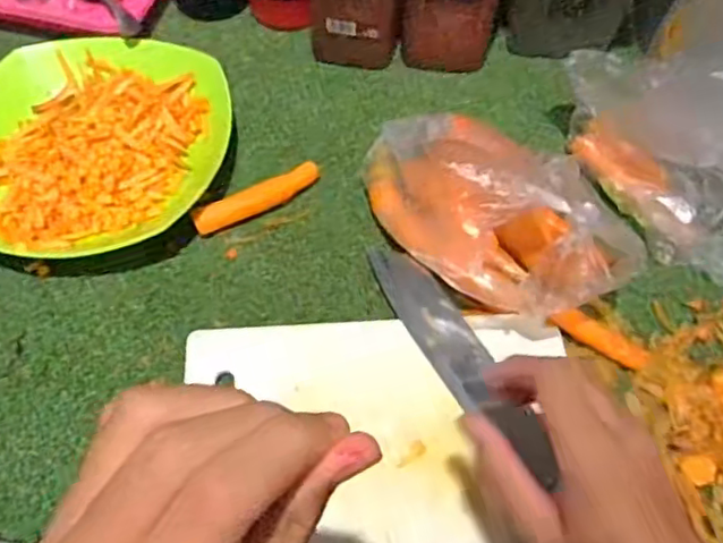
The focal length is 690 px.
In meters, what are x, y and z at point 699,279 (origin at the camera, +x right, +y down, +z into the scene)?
(0.234, 0.005, 0.497)

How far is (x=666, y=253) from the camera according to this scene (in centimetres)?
50.2

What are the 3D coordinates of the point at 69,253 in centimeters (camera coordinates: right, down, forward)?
(-20.5, -1.3, 47.3)

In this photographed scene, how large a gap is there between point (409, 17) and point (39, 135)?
311 mm

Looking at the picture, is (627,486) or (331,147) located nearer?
(627,486)

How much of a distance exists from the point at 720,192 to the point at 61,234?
45.9cm

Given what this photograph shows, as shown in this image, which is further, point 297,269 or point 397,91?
point 397,91

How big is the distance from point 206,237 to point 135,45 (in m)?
0.20

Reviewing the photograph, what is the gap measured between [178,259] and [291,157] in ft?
0.41

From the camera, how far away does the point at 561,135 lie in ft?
1.82

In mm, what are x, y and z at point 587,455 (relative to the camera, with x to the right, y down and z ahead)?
(91, 75, 289)

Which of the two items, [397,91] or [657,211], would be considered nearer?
[657,211]

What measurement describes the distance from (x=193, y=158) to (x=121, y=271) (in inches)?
4.19

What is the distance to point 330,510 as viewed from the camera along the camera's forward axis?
1.309 feet

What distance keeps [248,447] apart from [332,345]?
29.9 cm

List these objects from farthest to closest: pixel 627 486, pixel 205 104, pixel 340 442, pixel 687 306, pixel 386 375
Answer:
pixel 205 104, pixel 687 306, pixel 386 375, pixel 627 486, pixel 340 442

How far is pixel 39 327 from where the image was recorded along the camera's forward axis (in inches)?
18.09

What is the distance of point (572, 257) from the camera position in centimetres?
40.7

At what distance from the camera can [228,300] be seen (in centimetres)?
47.6

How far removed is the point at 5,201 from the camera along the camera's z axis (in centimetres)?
49.2

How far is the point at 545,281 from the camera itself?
418 mm

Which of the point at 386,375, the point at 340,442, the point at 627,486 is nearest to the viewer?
the point at 340,442

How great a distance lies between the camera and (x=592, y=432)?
29.2 centimetres
